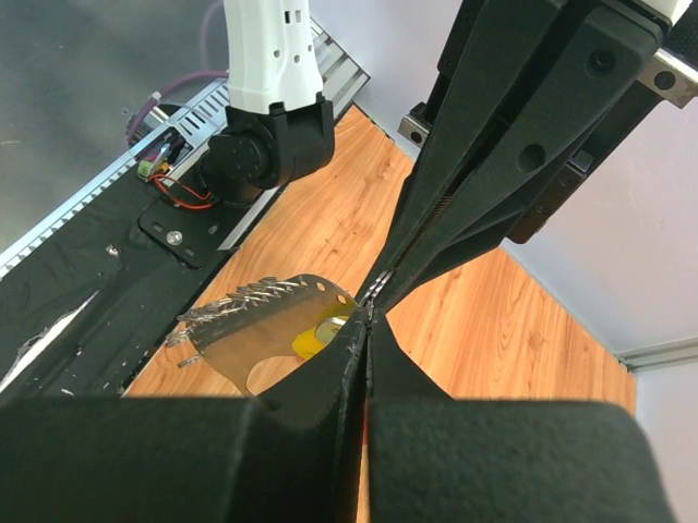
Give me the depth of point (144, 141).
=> about 46.7 cm
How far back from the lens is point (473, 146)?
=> about 15.4 cm
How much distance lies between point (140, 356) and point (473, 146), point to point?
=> about 34.8 cm
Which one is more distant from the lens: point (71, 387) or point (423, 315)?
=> point (423, 315)
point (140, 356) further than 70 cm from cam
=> no
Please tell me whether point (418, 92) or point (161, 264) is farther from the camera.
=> point (418, 92)
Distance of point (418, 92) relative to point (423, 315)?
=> about 32.7 cm
